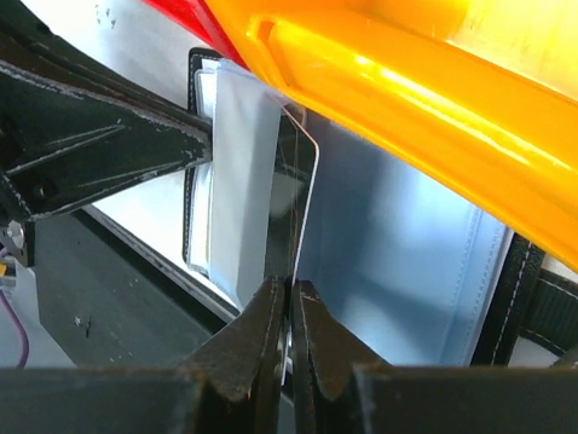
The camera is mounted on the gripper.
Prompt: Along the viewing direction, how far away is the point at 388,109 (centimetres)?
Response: ~10.3 centimetres

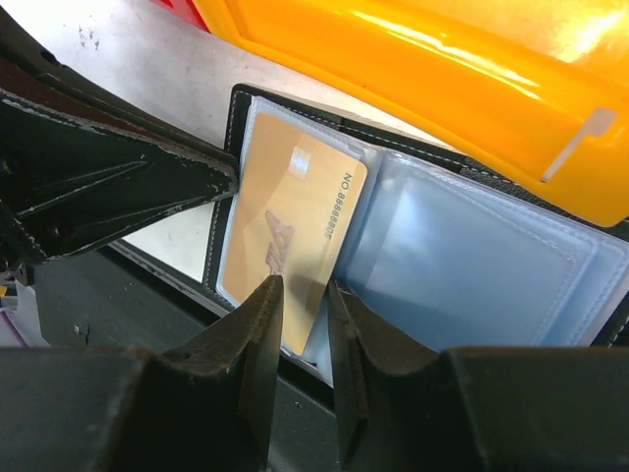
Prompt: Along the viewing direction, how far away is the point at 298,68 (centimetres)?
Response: ~10.5 centimetres

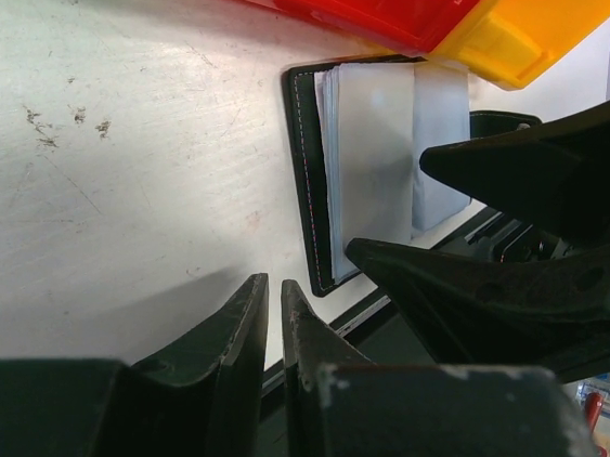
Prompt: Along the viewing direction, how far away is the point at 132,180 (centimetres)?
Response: ~13.3 centimetres

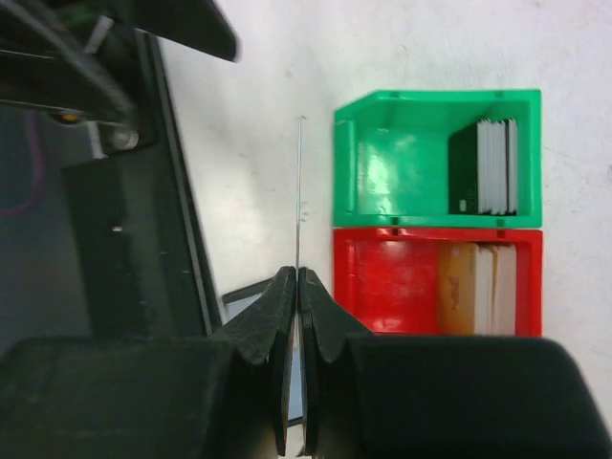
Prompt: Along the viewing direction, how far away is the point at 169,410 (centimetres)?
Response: ~3.0 centimetres

